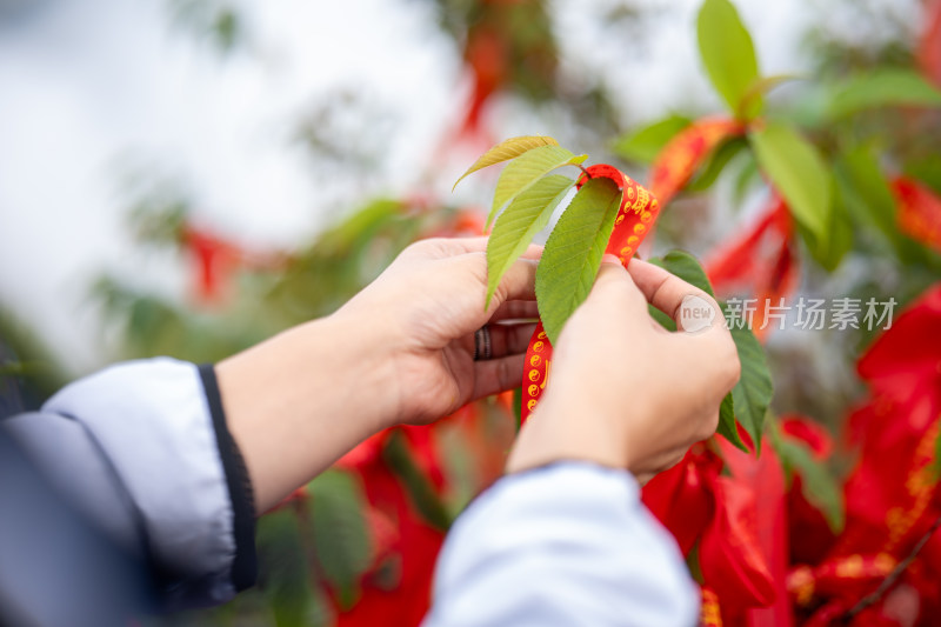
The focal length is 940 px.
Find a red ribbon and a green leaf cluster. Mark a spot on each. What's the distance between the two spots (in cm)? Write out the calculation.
Red ribbon: pixel (618, 246), depth ≈ 50.5 cm
Green leaf cluster: pixel (534, 214), depth ≈ 47.5 cm
Gap in the image plane ≈ 4.9 cm
Depth gap = 50.5 − 47.5 = 3.0 cm
Total distance = √(gap in the image plane² + depth gap²) = √(4.9² + 3.0²) = 5.7 cm
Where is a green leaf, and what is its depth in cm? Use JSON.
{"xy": [700, 281], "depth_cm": 53.1}
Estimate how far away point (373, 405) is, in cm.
55.1
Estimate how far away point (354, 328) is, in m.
0.546
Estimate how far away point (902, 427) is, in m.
0.747
